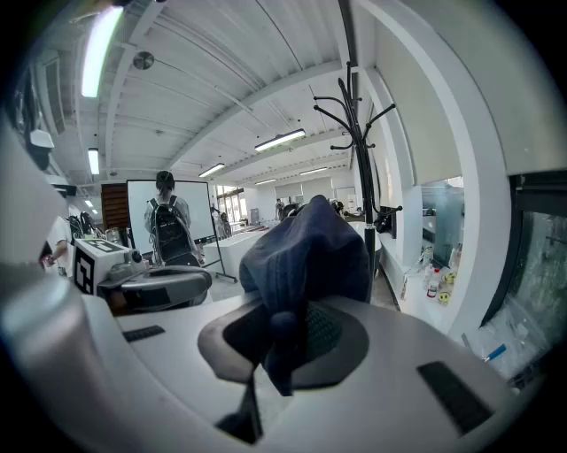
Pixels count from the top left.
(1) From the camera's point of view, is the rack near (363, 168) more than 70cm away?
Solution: No
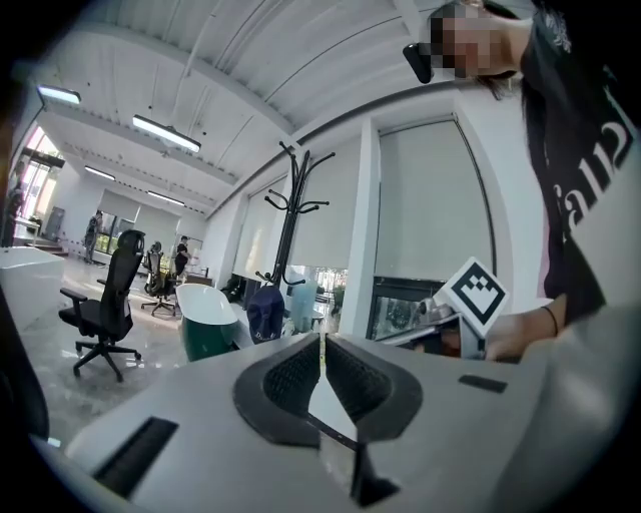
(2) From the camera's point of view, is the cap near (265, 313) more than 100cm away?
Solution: No
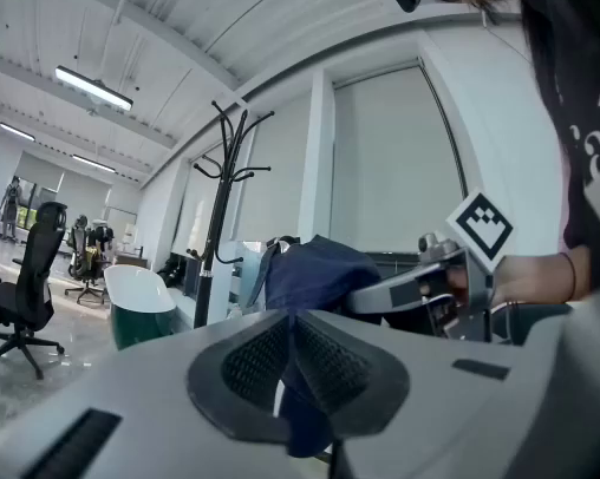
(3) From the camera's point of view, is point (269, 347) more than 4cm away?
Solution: Yes
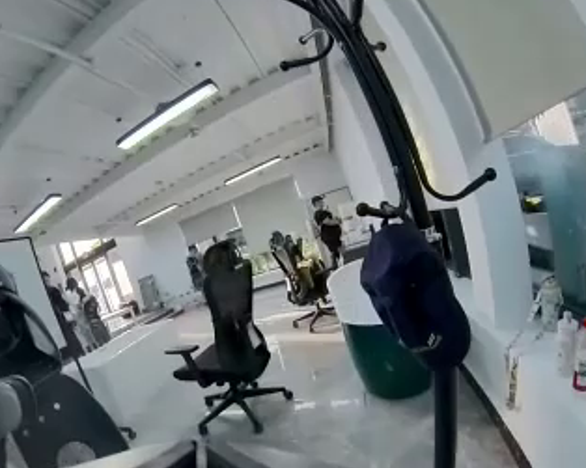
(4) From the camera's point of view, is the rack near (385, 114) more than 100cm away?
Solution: No
